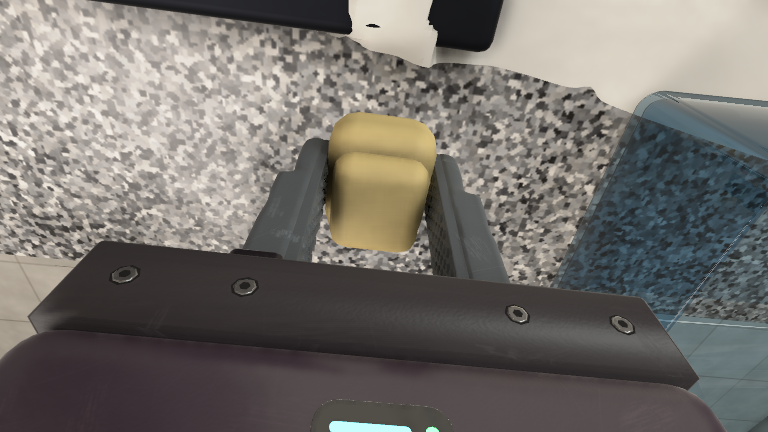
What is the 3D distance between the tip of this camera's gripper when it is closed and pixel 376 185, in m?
0.036

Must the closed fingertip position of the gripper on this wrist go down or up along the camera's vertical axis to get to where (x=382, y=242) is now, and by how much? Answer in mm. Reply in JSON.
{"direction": "down", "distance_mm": 29}

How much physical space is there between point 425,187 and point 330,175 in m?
0.037

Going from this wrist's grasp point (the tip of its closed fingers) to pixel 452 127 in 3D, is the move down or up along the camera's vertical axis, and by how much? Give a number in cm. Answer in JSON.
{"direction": "up", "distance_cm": 2.8}

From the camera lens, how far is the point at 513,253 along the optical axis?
26.5cm

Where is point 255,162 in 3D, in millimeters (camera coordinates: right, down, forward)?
(-74, -31, 227)

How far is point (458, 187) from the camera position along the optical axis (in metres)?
0.137

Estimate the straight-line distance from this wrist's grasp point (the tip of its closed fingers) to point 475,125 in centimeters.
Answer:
7.8

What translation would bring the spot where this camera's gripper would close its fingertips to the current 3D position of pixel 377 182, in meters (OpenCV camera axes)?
(0.000, 0.009, -0.035)

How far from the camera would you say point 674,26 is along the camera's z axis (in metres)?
0.182

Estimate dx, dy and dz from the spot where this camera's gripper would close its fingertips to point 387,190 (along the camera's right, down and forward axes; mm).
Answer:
(3, 11, -33)

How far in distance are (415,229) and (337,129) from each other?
0.148ft

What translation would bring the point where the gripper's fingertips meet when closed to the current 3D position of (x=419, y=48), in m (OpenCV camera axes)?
(0.018, -0.054, 0.011)

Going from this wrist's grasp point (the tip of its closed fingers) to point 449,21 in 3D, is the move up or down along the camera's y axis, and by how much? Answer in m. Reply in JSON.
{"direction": "up", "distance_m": 0.063}

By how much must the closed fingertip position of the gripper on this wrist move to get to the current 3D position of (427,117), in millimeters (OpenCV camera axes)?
(25, -33, 48)

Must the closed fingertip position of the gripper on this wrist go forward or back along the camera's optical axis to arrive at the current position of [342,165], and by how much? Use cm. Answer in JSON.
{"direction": "back", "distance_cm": 3.5}

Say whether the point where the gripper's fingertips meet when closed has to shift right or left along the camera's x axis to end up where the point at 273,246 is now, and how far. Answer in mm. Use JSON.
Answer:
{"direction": "left", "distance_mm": 26}

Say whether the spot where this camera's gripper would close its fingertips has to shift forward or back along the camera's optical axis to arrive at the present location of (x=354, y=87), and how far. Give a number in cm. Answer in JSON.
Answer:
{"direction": "forward", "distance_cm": 3.9}

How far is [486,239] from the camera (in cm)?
11.3

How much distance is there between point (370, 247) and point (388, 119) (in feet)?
0.154
